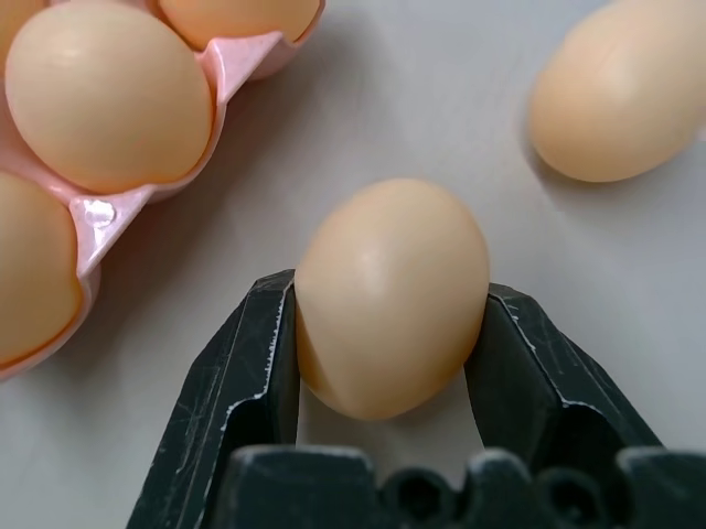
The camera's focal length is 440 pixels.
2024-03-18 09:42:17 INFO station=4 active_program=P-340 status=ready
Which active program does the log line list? The active program is P-340.
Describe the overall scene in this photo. A dark gripper with two scuffed jaws is holding a tan egg over a pale, plain surface. Another egg lies loose at the upper right, and a pink holder with more eggs is at the upper left.
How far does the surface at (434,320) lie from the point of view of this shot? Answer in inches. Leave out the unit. 2.9
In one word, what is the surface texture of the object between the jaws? Smooth
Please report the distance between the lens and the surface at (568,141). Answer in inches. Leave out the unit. 4.1
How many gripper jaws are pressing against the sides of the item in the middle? Two jaws are pressing against it.
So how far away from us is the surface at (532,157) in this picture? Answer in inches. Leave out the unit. 4.6
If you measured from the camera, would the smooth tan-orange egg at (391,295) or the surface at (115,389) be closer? smooth tan-orange egg at (391,295)
